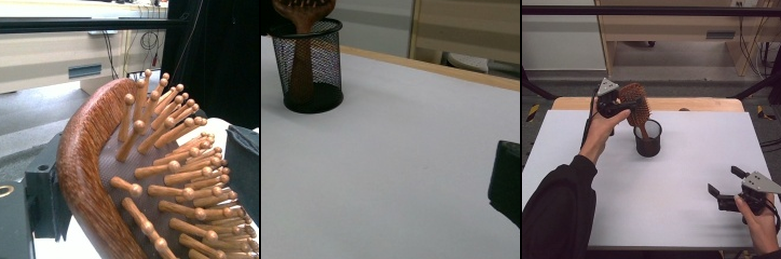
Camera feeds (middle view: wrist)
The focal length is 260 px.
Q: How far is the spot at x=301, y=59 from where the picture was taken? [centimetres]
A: 28.3 cm.
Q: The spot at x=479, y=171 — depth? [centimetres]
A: 25.4 cm.
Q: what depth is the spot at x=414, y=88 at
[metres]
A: 0.397 m.
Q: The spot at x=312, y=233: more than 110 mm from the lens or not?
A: Yep.
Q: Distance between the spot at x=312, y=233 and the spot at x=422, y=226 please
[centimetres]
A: 8.2 cm.
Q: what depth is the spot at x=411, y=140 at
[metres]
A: 0.288 m.
